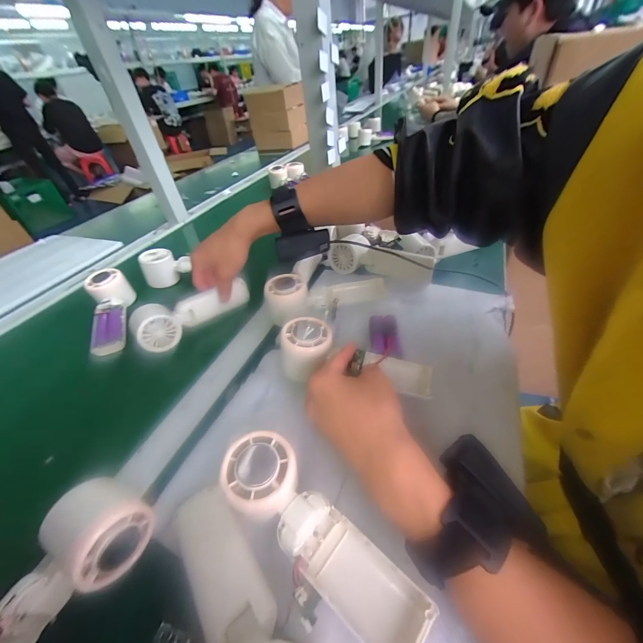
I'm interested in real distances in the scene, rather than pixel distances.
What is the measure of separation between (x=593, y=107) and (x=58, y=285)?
801 millimetres

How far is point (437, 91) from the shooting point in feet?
7.317

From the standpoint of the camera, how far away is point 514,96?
244mm

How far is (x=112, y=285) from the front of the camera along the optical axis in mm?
475

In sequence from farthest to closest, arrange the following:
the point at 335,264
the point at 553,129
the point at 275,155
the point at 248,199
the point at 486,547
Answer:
the point at 275,155
the point at 248,199
the point at 335,264
the point at 553,129
the point at 486,547

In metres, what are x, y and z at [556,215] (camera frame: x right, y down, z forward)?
(0.193, -0.087, 0.240)

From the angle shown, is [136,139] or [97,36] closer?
[97,36]

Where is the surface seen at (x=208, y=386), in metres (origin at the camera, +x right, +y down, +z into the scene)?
(-0.137, 0.078, 0.354)

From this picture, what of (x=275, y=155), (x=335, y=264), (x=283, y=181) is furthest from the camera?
(x=275, y=155)

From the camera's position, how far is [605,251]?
0.750 feet

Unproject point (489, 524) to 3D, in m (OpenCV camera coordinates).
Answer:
(0.099, 0.119, 0.172)

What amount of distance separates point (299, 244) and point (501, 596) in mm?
353

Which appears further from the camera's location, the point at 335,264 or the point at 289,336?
the point at 335,264

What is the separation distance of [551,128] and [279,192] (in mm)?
268

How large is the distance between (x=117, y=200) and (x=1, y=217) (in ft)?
2.271

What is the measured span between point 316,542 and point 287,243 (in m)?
0.306

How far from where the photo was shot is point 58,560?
0.667 feet

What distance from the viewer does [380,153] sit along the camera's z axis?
1.111ft

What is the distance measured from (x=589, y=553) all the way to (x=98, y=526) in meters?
0.417

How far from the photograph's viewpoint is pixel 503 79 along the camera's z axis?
9.92 inches

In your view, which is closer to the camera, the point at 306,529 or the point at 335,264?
the point at 306,529

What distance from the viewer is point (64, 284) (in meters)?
0.571

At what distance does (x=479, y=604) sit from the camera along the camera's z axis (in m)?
0.170
